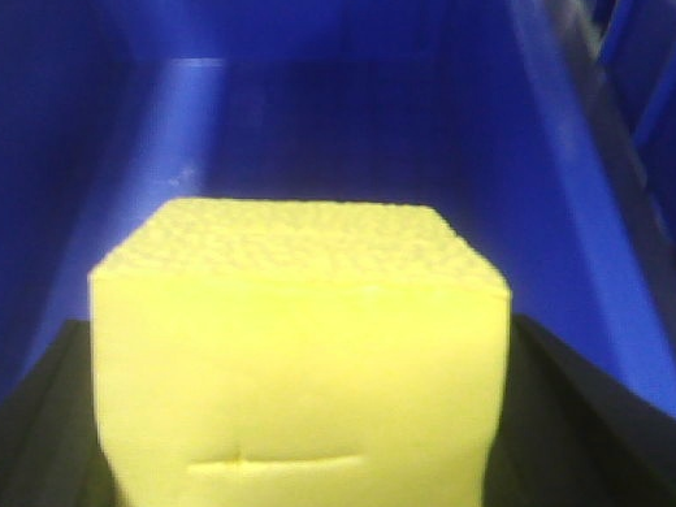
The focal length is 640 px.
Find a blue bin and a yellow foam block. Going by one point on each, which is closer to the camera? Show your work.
Blue bin: pixel (308, 117), depth ≈ 56.4 cm
Yellow foam block: pixel (300, 364), depth ≈ 7.8 cm
Compare the depths: 7.8 < 56.4
Closer: yellow foam block
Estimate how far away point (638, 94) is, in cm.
50.0
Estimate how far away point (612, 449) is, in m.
0.072
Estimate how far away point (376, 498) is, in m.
0.082
